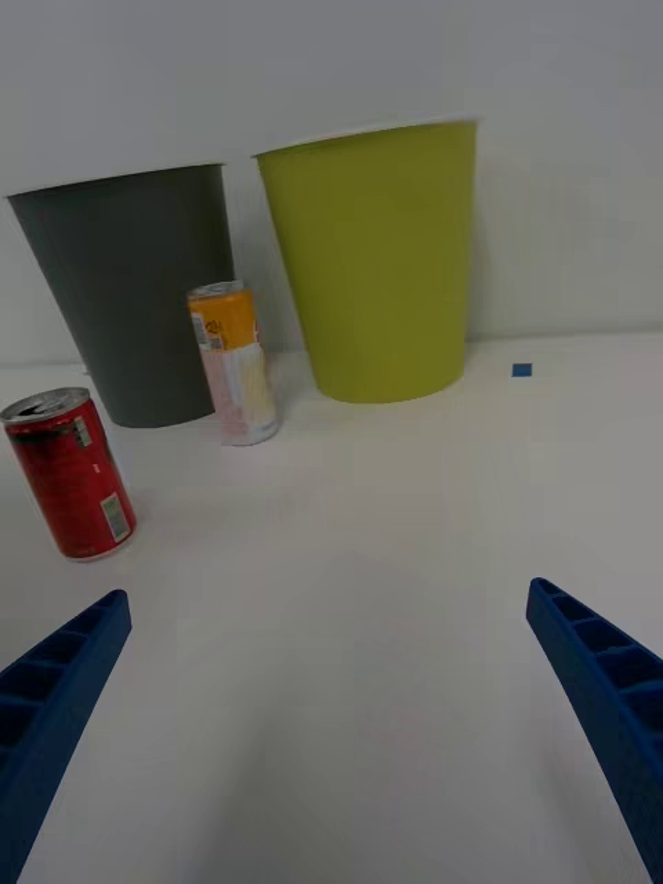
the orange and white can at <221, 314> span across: 4.8 cm
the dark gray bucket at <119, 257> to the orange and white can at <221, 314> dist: 11.5 cm
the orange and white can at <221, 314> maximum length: 13.7 cm
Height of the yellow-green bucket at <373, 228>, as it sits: 22.0 cm
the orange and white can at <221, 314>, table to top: 13.1 cm
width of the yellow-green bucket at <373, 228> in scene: 16.4 cm
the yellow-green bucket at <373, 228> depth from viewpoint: 43.2 cm
